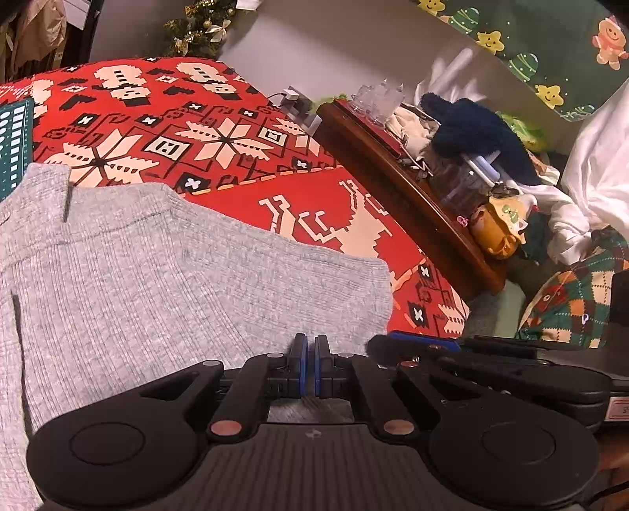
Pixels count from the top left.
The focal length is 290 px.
<question>For the red patterned bed cover at 220,129 and the spot at 501,312, which is farther from the camera?</question>
<answer>spot at 501,312</answer>
<question>Tell me which of the spot at 186,210 and the grey ribbed garment at 157,283 is more distant from the lens.</question>
<answer>spot at 186,210</answer>
<question>Now find how far the red patterned bed cover at 220,129 is from the grey ribbed garment at 157,283. Answer in centimetres. Number only.</question>
<answer>19.3</answer>
<question>Quick sanity check: the spot at 214,175 more than 9 centimeters out from the camera?</question>
<answer>yep</answer>
<question>the spot at 368,389 further from lens than the spot at 336,135</question>
<answer>nope</answer>
<question>What's the distance to the spot at 259,225 from the camera position in centimetres? Number only.</question>
<answer>21.0</answer>
<question>Tell me the distance from the camera to the spot at 431,225. Answer in centimetres. Number only.</question>
<answer>48.3</answer>
<question>Work out how far the spot at 259,225 is from the spot at 214,175. Answer in centimetres. Number only.</question>
<answer>6.2</answer>
